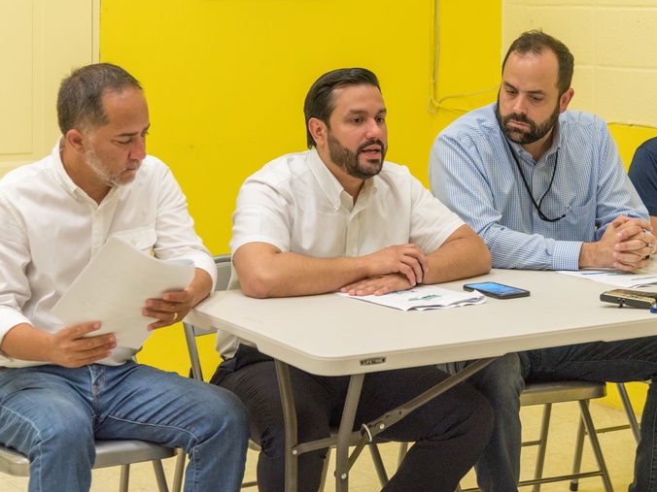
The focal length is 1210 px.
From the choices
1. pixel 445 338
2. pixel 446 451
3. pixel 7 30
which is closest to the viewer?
pixel 445 338

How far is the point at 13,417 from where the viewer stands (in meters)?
2.47

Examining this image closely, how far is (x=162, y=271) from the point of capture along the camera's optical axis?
2370mm

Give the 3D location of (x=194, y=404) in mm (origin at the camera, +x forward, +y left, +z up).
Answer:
(2546, 278, -330)

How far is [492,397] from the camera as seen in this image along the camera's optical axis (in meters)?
2.85

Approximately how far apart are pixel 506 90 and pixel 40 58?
6.09 ft

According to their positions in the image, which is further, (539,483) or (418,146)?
(418,146)

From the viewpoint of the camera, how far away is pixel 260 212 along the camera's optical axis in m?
2.83

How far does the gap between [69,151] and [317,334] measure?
720 millimetres

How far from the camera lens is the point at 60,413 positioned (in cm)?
243

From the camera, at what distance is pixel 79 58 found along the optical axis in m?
4.37

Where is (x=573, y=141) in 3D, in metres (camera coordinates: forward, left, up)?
(3.39, -0.69, 0.30)

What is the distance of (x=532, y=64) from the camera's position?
126 inches

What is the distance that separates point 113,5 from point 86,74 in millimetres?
1869

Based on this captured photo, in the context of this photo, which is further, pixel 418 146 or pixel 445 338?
pixel 418 146

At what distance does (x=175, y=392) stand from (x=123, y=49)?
6.95ft

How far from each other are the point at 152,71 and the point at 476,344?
250 centimetres

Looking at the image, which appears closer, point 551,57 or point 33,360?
point 33,360

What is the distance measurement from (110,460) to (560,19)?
2.94 m

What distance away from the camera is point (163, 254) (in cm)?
281

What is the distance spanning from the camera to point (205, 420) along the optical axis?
8.28 feet

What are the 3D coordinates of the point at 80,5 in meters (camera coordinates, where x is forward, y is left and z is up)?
(4.34, 0.88, 0.86)

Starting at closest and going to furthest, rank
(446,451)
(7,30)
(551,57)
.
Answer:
(446,451) → (551,57) → (7,30)
